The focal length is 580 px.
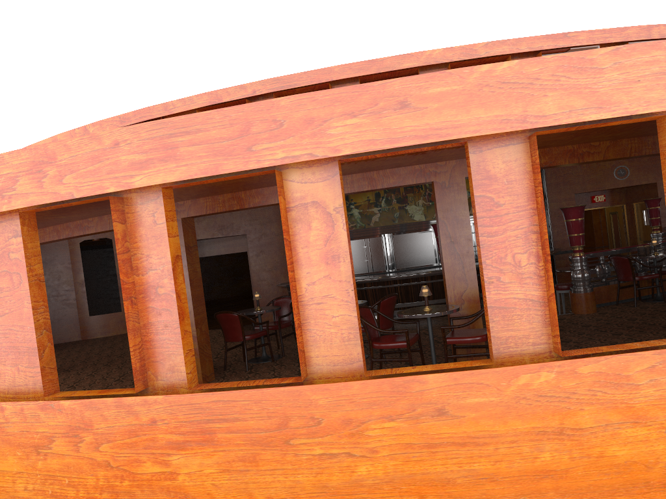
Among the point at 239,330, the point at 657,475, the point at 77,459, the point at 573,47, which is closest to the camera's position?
the point at 657,475

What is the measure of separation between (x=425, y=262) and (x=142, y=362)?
490 inches

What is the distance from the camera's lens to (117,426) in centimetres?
417

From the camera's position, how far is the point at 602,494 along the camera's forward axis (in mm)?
3630

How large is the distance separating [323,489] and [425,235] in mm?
12700

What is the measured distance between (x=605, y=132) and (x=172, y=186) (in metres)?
4.11

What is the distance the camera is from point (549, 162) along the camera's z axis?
20.5ft

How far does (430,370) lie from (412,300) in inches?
361

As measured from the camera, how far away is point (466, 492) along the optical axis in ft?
12.1

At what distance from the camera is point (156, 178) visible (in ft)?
13.0

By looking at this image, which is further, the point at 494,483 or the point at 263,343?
the point at 263,343

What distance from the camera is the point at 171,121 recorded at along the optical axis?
392 centimetres

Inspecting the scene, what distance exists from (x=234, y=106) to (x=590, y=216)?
17.3m

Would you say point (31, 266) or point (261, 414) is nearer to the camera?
point (261, 414)

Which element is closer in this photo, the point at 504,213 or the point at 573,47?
the point at 504,213

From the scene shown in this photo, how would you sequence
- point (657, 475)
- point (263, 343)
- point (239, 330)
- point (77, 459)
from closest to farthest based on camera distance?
point (657, 475)
point (77, 459)
point (239, 330)
point (263, 343)

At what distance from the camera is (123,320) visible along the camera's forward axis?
45.3 ft

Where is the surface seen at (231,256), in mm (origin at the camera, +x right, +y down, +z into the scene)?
(-5024, -58, 28466)

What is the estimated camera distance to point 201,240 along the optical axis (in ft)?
51.3

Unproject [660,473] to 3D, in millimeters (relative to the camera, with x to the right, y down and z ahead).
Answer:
(2048, 1351, 3607)

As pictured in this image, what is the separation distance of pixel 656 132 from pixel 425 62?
8.40ft

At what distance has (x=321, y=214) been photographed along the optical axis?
3968 millimetres

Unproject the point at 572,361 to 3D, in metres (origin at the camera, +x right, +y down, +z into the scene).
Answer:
(1.50, 0.65, 3.62)
